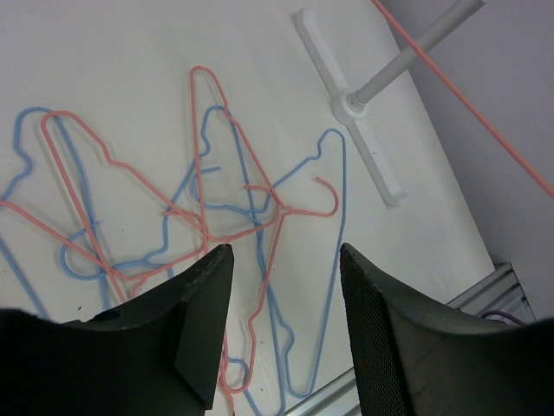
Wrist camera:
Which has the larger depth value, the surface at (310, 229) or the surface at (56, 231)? The surface at (310, 229).
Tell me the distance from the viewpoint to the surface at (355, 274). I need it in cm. 11.2 cm.
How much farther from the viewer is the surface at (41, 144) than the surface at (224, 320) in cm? 21.9 cm.
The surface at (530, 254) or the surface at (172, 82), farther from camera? The surface at (530, 254).
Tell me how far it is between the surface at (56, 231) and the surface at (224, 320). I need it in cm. 28.5 cm.
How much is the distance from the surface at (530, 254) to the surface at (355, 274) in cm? 71.5 cm.
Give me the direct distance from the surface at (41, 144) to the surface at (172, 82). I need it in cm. 17.3 cm.
